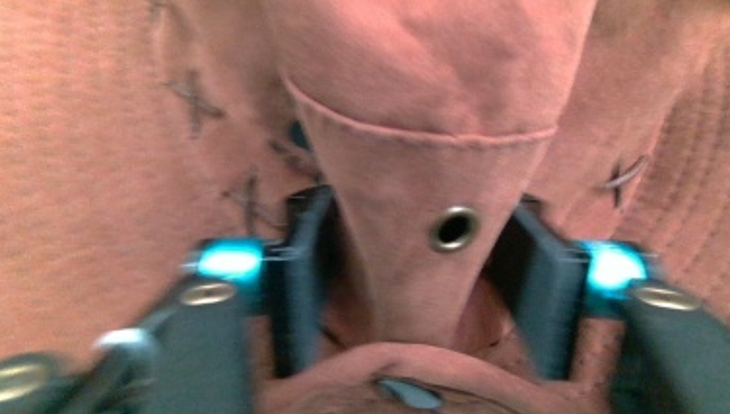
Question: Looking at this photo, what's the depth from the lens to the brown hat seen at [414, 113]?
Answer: The brown hat seen at [414, 113] sits about 6.2 cm away.

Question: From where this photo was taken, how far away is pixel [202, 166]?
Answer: Looks like 13.0 cm.

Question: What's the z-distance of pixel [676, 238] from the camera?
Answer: Around 13.9 cm.

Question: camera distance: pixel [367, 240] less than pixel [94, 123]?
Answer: yes

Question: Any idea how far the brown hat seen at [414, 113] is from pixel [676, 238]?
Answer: Just about 12.6 cm.

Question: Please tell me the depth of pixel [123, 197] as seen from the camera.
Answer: Depth: 13.7 cm.

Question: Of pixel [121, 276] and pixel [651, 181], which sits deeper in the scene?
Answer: Pixel [651, 181] is the farther one.

